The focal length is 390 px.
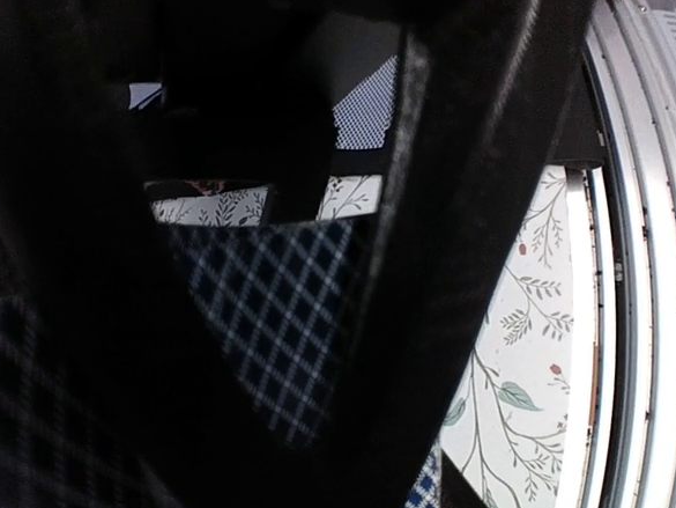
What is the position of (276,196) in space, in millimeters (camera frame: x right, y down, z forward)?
(-15, -15, 98)

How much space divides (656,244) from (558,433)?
151mm

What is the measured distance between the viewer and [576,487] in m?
0.21

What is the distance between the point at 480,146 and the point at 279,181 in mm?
70

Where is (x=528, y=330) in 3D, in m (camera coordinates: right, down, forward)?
(0.130, 0.052, 0.245)

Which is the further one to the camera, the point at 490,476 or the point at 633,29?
the point at 633,29

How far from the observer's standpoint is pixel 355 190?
321 millimetres

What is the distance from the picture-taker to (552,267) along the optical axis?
0.25m

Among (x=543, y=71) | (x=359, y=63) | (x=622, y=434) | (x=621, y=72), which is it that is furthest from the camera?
(x=621, y=72)

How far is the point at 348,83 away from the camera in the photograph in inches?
3.48

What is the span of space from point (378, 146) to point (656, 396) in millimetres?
289

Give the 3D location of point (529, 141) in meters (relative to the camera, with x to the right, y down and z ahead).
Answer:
(0.018, -0.011, 0.034)

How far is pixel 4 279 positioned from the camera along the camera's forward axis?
32.7 cm

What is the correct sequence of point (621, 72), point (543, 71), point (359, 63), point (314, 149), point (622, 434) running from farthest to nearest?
point (621, 72) → point (622, 434) → point (314, 149) → point (359, 63) → point (543, 71)

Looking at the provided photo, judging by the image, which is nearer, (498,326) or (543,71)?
(543,71)

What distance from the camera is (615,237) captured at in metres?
0.25

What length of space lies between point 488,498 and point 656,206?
243mm

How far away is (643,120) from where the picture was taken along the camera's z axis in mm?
244

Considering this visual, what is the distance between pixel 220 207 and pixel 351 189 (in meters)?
0.13

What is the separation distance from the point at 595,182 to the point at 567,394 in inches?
6.49

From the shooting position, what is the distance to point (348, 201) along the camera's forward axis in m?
0.32

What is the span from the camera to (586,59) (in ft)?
0.91

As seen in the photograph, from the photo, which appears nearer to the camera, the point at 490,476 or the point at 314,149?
the point at 314,149
